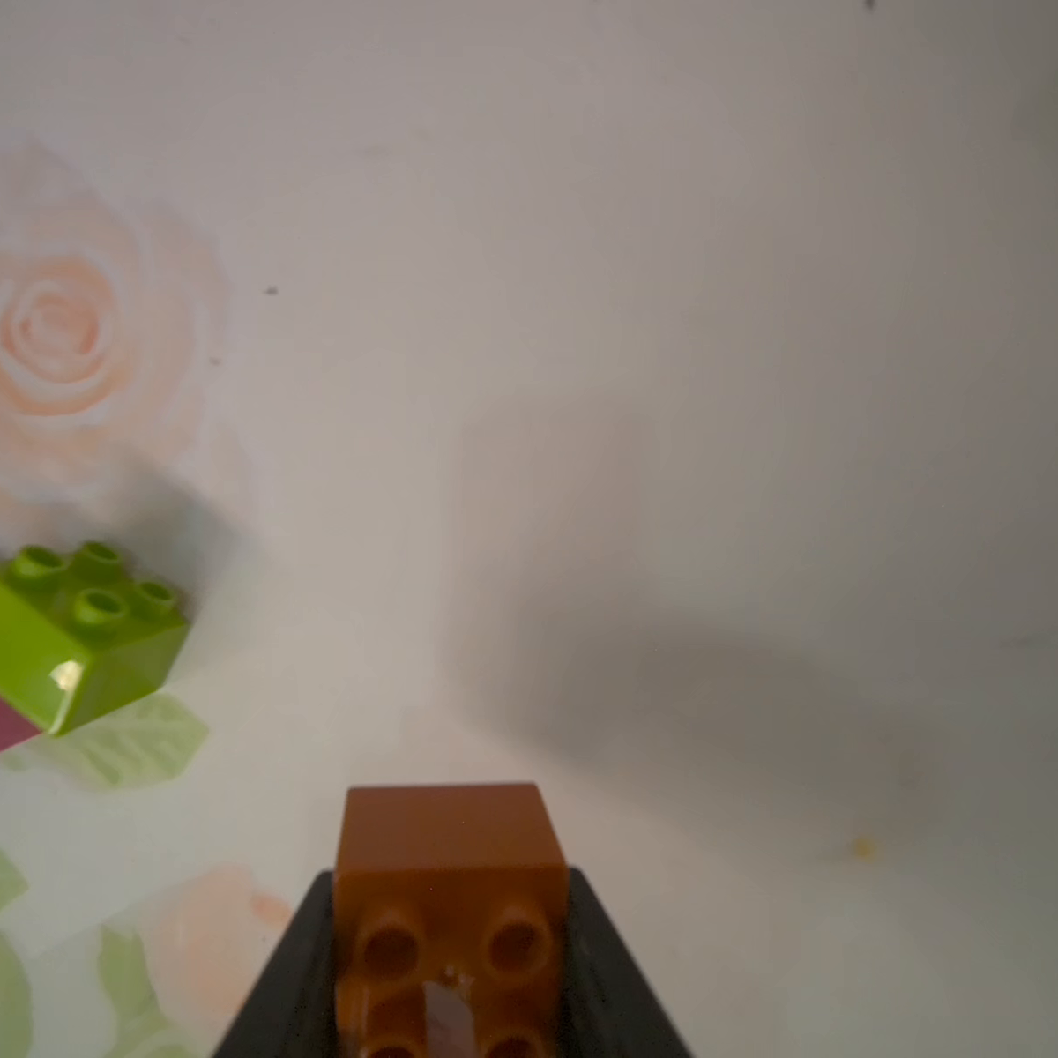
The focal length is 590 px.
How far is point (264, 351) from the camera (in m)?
0.15
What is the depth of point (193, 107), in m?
0.14
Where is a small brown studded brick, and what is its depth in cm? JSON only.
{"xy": [447, 853], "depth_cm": 8.1}
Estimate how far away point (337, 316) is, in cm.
14.2
